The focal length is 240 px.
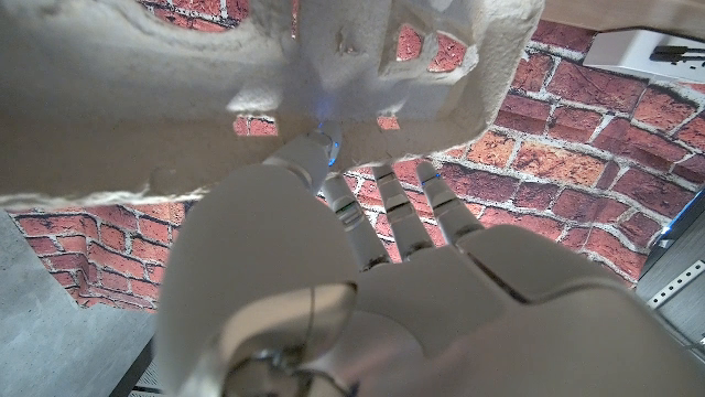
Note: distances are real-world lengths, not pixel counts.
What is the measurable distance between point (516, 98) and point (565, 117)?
104 mm

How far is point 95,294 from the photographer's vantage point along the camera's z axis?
77.6cm

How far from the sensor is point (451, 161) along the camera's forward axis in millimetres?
512

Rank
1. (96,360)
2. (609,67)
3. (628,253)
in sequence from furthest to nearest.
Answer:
(96,360)
(628,253)
(609,67)

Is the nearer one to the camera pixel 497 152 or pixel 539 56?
pixel 539 56

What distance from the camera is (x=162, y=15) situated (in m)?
0.432

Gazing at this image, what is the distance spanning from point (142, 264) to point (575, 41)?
1062mm

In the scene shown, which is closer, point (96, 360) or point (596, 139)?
point (596, 139)

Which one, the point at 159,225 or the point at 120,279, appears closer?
the point at 159,225

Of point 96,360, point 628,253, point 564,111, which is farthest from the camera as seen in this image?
point 96,360

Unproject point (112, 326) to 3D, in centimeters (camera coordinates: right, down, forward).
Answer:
(-106.6, 51.0, 111.6)

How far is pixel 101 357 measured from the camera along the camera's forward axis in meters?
1.086

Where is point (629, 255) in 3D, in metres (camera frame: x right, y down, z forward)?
(0.676, 0.111, 0.587)

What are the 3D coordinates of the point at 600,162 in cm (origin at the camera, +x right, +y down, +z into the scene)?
(52.1, -8.0, 50.3)

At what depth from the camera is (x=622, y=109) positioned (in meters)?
0.459

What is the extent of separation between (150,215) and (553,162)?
3.031 ft

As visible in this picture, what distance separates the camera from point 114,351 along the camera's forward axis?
1.142 metres

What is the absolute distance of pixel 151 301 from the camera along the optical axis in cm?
73.3

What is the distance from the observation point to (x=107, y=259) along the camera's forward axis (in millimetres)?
701

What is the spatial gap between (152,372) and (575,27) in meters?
1.945

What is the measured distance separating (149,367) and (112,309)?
0.389 meters

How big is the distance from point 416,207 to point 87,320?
135.0 cm

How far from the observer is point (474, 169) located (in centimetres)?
51.8
